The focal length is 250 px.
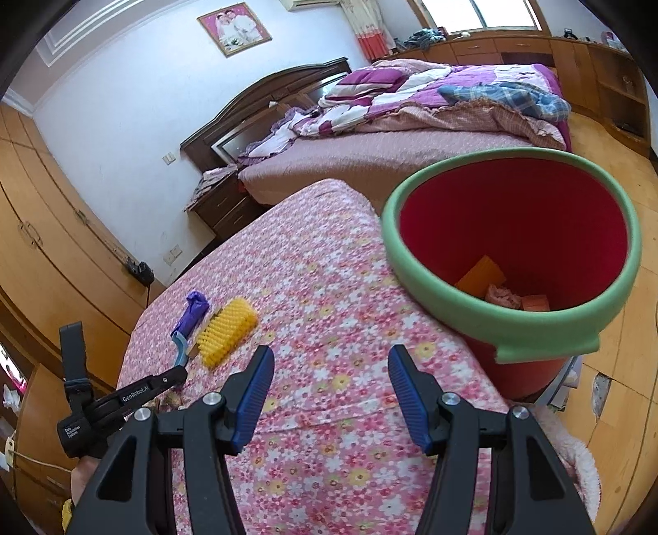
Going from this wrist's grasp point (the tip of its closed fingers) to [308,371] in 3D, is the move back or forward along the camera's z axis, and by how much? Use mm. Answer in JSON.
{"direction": "forward", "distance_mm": 55}

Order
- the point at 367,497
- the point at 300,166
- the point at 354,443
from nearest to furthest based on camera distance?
the point at 367,497, the point at 354,443, the point at 300,166

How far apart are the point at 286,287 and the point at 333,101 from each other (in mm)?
1738

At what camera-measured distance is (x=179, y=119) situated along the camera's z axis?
1499 mm

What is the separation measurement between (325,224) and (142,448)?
302 mm

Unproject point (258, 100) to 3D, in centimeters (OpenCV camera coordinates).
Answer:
(-66.0, -170.8, 179.4)

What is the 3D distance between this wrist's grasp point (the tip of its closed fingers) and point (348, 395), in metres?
0.04

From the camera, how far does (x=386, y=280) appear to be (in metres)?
0.20

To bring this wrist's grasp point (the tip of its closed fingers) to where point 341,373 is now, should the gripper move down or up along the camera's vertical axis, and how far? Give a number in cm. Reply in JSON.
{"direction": "down", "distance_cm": 2.5}

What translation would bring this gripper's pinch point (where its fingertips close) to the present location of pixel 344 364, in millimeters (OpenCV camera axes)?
(9, 19, 44)

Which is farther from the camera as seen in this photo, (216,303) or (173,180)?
(173,180)

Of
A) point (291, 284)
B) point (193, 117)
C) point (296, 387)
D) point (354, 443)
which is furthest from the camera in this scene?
point (193, 117)

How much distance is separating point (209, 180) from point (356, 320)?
1.95 m

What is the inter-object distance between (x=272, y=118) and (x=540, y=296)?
235.5 cm

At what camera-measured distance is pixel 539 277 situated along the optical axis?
27.5 centimetres

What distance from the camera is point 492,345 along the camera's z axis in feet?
0.42

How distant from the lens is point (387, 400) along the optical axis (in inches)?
5.52

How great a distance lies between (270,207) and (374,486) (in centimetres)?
180.5

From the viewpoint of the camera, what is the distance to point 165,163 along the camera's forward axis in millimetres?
1584

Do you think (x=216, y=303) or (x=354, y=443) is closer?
(x=354, y=443)

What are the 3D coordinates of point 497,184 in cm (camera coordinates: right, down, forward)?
(20.8, -12.6, 24.5)

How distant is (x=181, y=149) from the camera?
5.302 feet

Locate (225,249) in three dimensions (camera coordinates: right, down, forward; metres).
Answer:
(-0.193, -0.068, 0.437)

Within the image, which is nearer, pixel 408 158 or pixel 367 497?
pixel 367 497

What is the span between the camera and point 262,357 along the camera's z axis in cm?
10.6

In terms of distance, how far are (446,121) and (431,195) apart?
0.52 m

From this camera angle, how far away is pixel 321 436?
14.3 cm
